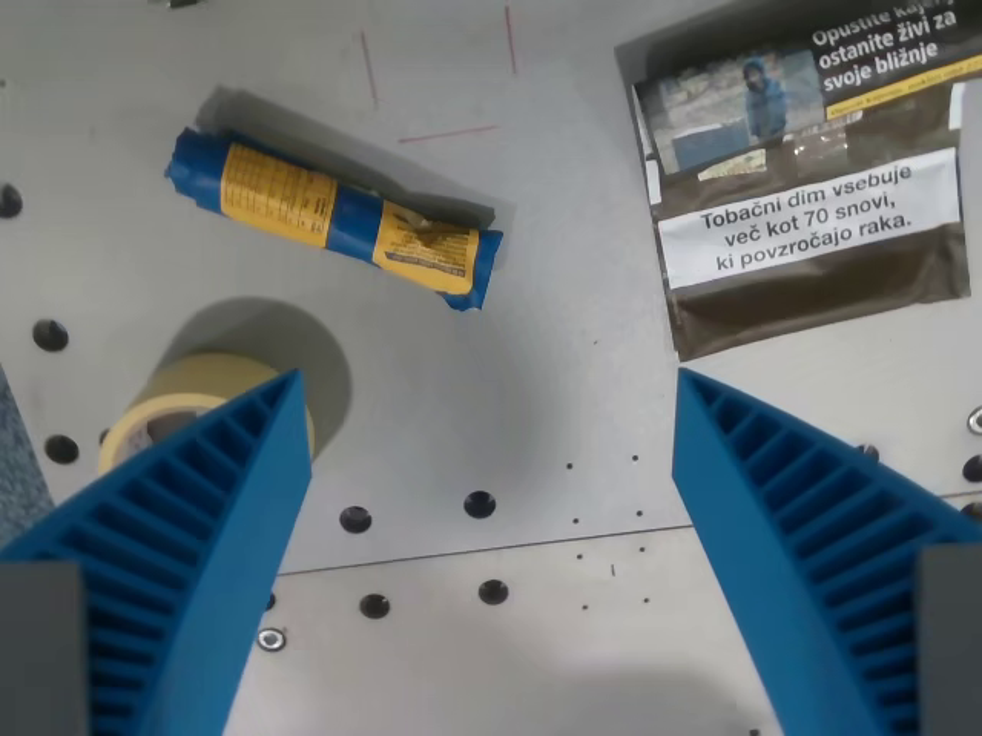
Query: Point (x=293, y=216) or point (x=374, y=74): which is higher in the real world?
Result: Point (x=293, y=216).
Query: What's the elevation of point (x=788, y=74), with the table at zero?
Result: 1.3 inches.
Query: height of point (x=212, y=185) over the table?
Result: 1.3 inches.
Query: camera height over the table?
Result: 17.4 inches.
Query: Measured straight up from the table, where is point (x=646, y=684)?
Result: 0.0 inches.
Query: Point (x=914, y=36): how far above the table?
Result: 1.4 inches.
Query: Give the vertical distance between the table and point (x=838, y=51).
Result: 1.3 inches.
